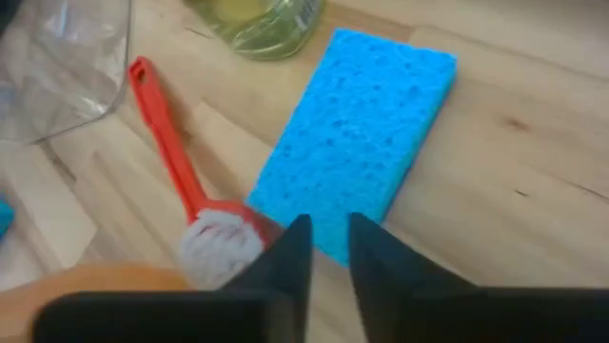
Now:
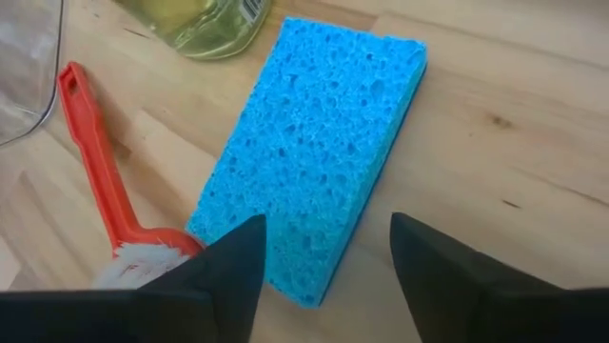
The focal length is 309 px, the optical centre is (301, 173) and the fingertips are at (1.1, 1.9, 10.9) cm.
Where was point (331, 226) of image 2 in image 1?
[370, 203]
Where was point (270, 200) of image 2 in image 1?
[319, 181]
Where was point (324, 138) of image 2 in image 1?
[367, 132]
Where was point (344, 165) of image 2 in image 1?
[383, 155]
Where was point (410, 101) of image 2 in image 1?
[441, 104]
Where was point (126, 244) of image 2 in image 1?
[204, 209]
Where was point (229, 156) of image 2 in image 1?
[284, 143]
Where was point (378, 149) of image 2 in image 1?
[412, 143]
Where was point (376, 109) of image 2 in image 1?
[411, 109]
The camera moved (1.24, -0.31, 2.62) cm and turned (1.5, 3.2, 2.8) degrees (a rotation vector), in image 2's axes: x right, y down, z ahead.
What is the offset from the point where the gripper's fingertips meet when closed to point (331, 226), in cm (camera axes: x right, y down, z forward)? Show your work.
In image 1: (370, 203)
Lens distortion: small
Corrected for the turn = (370, 203) rotated by (-1.5, -3.2, -2.8) degrees = (354, 208)
Disparity in x = 354 - 331 = 23 px
Pixels from centre = 354 - 301 = 53 px
Depth = (focal length * move right - pixels from centre * move ahead) / disparity = (309 * 1.24 - 53 * 2.62) / 23 = (383.16 - 138.86) / 23 = 244.3 / 23 = 10.6 cm
Right of the camera = (x - centre x) * depth / focal length = (331 - 301) * 10.6 / 309 = 1.0 cm
Down from the camera = (y - centre y) * depth / focal length = (226 - 173) * 10.6 / 309 = 1.8 cm
From the fingertips = (right, down, depth) - fingertips = (1.0, 1.8, 10.6) - (1.1, 1.9, 10.9) = (-0.1, -0.1, -0.3) cm
Between the fingers? yes
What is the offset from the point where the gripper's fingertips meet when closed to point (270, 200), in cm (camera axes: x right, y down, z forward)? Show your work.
In image 1: (319, 181)
Lens distortion: small
Corrected for the turn = (319, 181) rotated by (-1.5, -3.2, -2.8) degrees = (302, 189)
Disparity in x = 302 - 270 = 32 px
Pixels from centre = 302 - 301 = 1 px
Depth = (focal length * move right - pixels from centre * move ahead) / disparity = (309 * 1.24 - 1 * 2.62) / 32 = (383.16 - 2.62) / 32 = 380.54 / 32 = 11.9 cm
Right of the camera = (x - centre x) * depth / focal length = (270 - 301) * 11.9 / 309 = -1.2 cm
Down from the camera = (y - centre y) * depth / focal length = (200 - 173) * 11.9 / 309 = 1.0 cm
From the fingertips = (right, down, depth) - fingertips = (-1.2, 1.0, 11.9) - (1.1, 1.9, 10.9) = (-2.3, -0.9, 1.0) cm
Between the fingers? maybe
